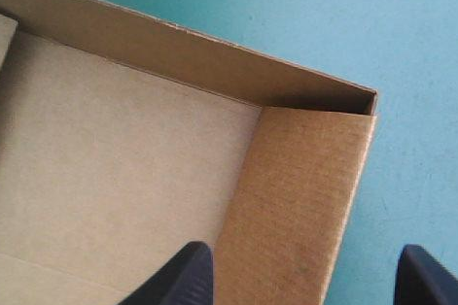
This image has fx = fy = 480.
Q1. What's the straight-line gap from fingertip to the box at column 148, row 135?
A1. 21.2 centimetres.

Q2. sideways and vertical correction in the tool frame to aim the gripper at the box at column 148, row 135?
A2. 9.8 centimetres to the left / 2.6 centimetres down.

